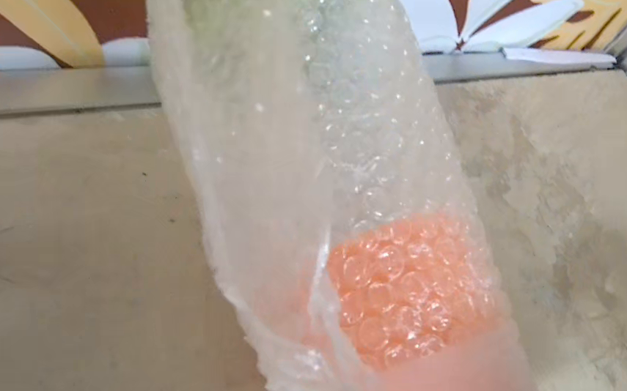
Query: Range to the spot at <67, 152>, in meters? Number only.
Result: 0.23
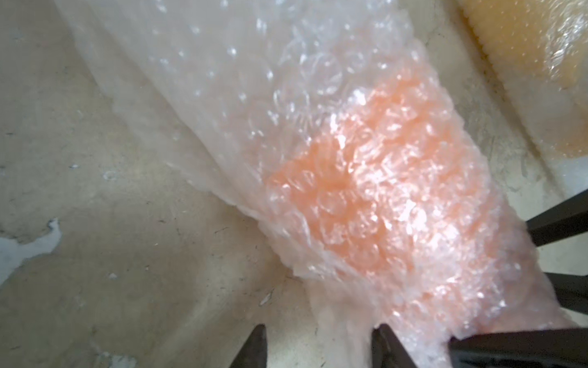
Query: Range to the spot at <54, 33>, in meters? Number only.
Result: 0.13
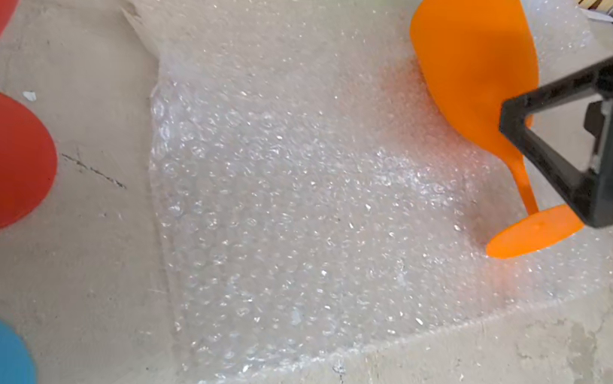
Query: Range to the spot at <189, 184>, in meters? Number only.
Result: 0.29
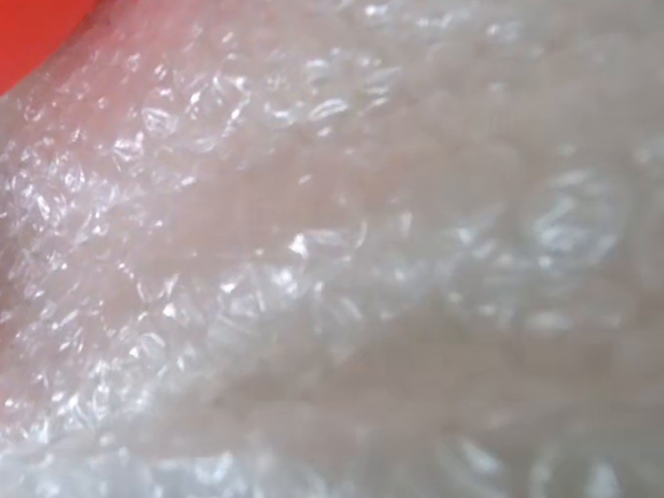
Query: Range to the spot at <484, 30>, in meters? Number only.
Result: 0.09
